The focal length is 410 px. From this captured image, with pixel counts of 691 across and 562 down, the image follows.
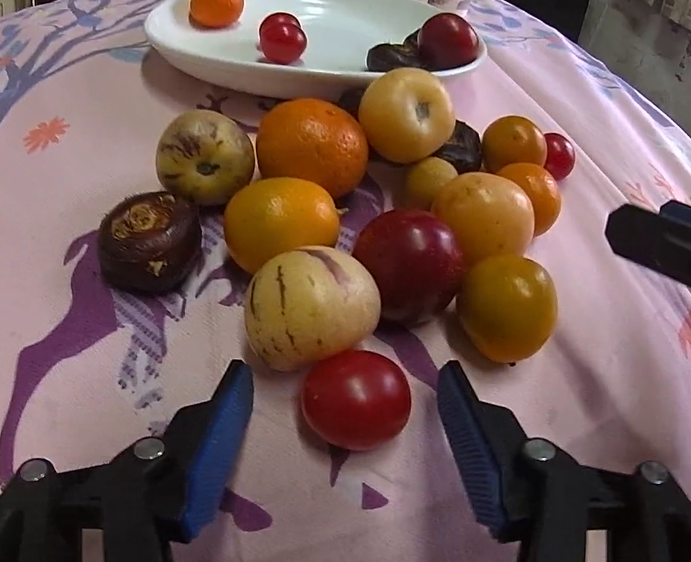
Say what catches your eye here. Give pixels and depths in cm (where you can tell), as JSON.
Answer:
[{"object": "red tomato", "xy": [355, 409], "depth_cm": 10.4}, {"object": "white oval plate", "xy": [218, 57]}]

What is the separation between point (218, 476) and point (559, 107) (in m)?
0.344

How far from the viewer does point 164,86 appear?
227mm

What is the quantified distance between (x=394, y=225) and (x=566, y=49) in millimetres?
429

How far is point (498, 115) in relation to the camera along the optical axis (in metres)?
0.263

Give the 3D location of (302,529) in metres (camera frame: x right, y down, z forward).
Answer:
(-0.012, 0.071, 0.102)

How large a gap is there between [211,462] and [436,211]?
11.7cm

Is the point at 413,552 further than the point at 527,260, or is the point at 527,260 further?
the point at 527,260

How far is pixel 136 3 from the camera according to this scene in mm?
338

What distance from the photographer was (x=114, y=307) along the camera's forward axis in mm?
135

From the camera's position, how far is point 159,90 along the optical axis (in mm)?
224

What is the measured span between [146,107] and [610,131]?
343 millimetres

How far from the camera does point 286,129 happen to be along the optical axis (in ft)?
0.489

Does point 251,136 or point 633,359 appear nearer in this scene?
point 633,359

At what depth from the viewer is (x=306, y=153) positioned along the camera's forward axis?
0.487 ft

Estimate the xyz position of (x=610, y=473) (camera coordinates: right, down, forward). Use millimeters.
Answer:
(58, 43, 69)

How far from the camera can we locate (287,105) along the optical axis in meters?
0.157

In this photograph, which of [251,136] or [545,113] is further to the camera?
[545,113]
